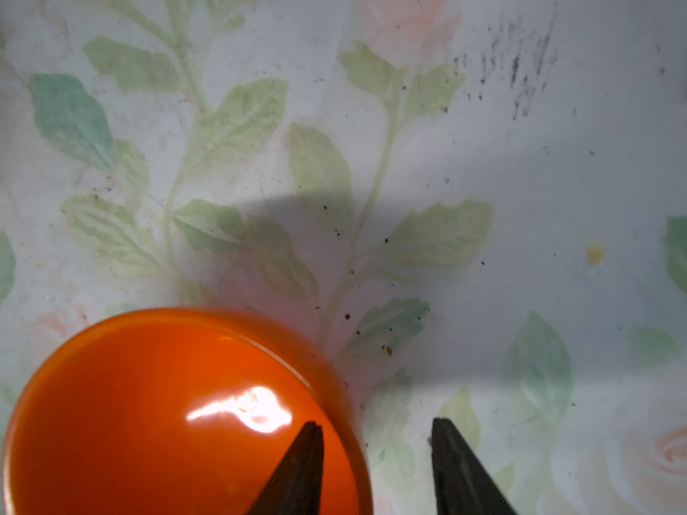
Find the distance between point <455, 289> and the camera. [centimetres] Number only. 13
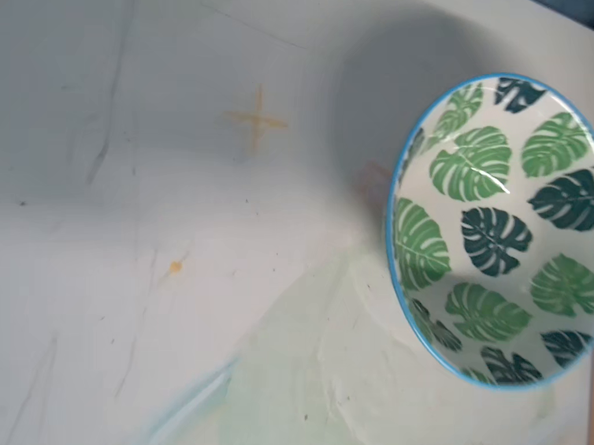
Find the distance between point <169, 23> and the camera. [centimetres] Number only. 18
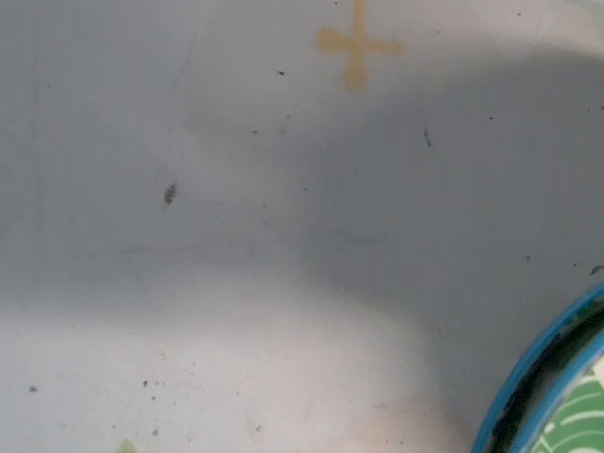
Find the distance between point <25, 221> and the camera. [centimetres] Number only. 16
